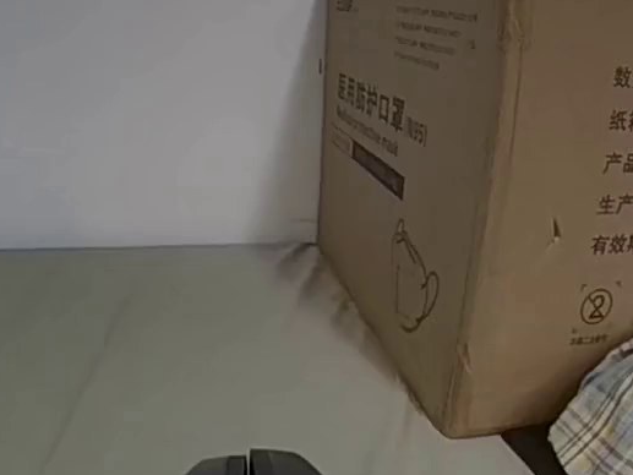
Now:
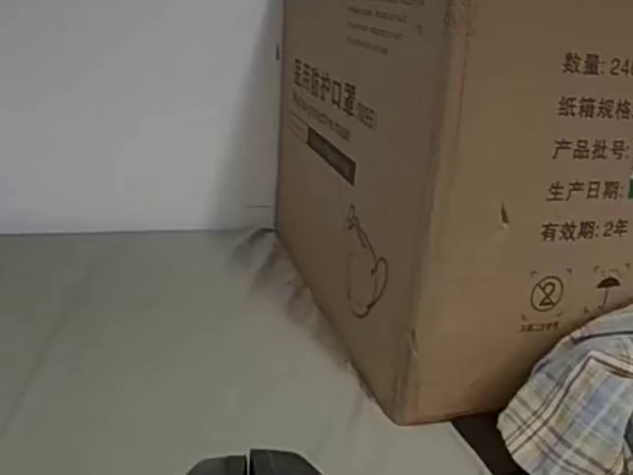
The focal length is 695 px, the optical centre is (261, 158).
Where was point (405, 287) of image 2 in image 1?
[457, 300]
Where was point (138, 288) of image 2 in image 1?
[184, 302]
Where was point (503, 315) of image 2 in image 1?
[554, 328]
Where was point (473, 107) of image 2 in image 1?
[526, 121]
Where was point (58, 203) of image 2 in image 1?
[101, 217]
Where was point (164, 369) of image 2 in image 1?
[214, 383]
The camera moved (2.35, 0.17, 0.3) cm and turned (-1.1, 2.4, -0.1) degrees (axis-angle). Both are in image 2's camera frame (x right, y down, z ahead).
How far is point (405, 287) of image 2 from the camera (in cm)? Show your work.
Same point in image 1: (457, 300)
Lens distortion: too large to triangulate
Estimated depth ≈ 67.6 cm
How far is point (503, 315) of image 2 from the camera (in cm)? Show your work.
Same point in image 1: (554, 328)
Lens distortion: too large to triangulate
Estimated depth ≈ 66.0 cm
